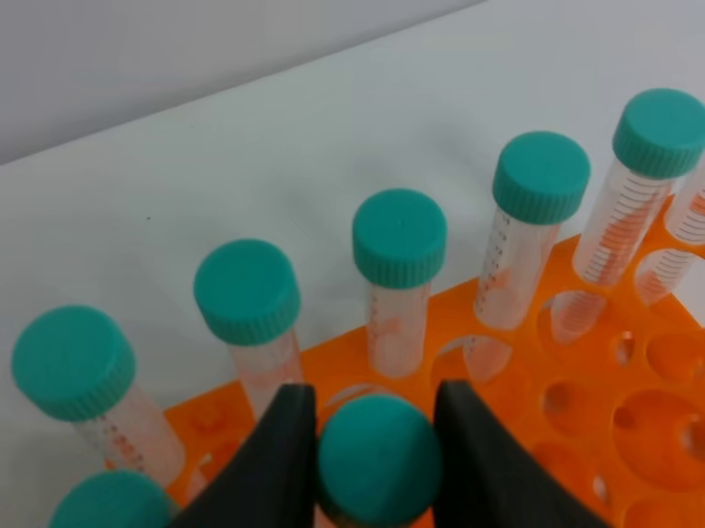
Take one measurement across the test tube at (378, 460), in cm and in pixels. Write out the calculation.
Actual size ≈ 1.9 cm
Edges: (316, 460), (441, 460)
Size in pixels = 441 - 316 = 125 px
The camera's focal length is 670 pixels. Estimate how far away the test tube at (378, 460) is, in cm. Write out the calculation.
Distance from the camera = focal length * actual size / size in pixels = 670 * 1.9 / 125 = 10.2 cm
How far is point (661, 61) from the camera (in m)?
0.357
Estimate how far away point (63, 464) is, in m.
0.243
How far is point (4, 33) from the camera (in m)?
0.281
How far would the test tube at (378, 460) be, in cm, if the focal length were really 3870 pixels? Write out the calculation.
Distance from the camera = focal length * actual size / size in pixels = 3870 * 1.9 / 125 = 58.8 cm
